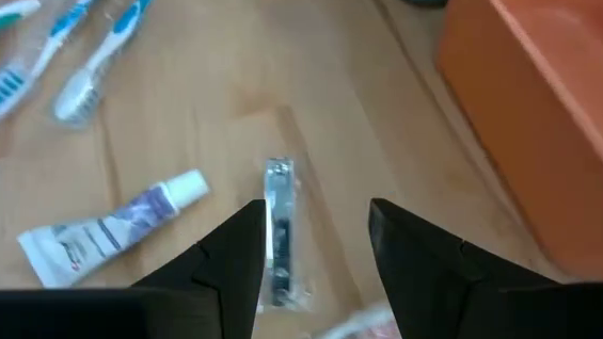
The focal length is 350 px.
As far as I can tell, the white tube seen at <112, 230> is 18 centimeters from the camera.
distance from the point at <460, 271> to the white tube seen at <112, 230> is roughly 17 centimeters
The distance between the camera and the point at <369, 159> comes out to 22 centimeters.
